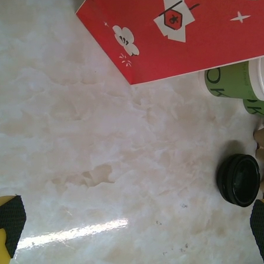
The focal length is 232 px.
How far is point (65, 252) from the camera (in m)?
0.277
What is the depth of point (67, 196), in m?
0.275
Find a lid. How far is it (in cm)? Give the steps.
Pixel: (239, 180)
Opposite edges: (238, 153), (238, 205)
Apparent size = 205 - 153 = 52 px
True size ≈ 8.8 cm
Distance = focal length * true size / apparent size = 232 * 8.8 / 52 = 39.3 cm
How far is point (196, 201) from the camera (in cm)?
38.7
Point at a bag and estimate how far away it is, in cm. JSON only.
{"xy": [204, 23], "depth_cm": 16.2}
